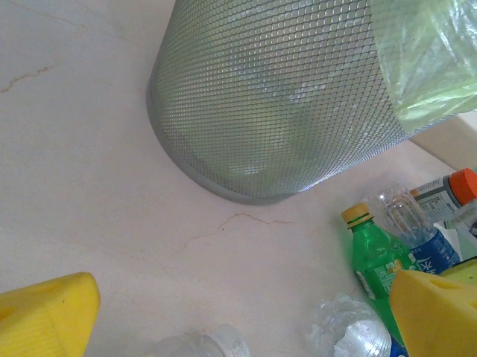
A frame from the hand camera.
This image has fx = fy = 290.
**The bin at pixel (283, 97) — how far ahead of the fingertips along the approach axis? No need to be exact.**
about 11cm

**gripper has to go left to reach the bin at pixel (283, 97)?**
no

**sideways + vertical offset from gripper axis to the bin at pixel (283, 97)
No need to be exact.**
right 2cm, up 4cm

